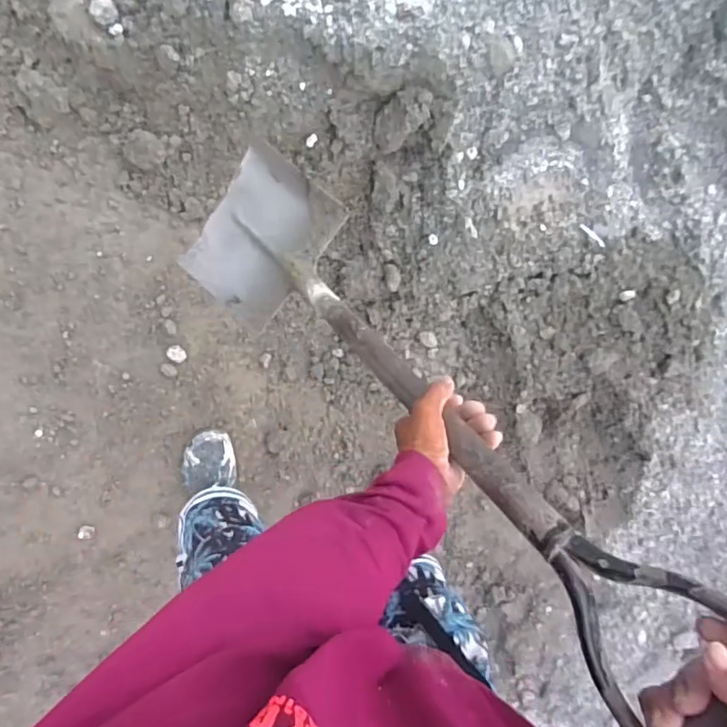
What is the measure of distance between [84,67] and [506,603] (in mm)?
1534

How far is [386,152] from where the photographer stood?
119.5cm

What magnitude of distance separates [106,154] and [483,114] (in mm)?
787

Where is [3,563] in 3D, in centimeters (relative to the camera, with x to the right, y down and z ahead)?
(-79.3, 44.7, 118.8)

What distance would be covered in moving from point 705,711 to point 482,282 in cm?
106.6

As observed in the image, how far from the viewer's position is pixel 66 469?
122.8 cm

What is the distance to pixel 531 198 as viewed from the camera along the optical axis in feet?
4.393

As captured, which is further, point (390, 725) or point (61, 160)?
point (61, 160)

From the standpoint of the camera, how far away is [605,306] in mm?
1351

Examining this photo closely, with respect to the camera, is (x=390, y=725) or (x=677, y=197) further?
(x=677, y=197)

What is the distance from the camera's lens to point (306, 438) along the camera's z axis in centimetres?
132.3

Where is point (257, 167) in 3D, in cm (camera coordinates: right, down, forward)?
(-16.9, -30.1, 94.3)

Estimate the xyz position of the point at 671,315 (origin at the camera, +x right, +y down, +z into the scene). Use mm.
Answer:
(723, -101, 1337)

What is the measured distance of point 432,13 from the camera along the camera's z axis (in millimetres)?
1079

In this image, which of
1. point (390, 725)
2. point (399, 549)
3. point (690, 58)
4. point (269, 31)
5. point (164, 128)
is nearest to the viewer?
point (390, 725)

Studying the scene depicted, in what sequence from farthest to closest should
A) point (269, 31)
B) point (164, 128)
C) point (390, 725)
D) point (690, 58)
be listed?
point (690, 58), point (164, 128), point (269, 31), point (390, 725)

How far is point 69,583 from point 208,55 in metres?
1.126

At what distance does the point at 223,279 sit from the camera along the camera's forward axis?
0.935 metres

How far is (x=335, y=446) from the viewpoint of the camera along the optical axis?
1334mm

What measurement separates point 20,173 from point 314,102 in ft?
2.065

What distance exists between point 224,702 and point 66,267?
118.9 cm

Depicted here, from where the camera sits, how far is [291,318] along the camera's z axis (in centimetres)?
132.0
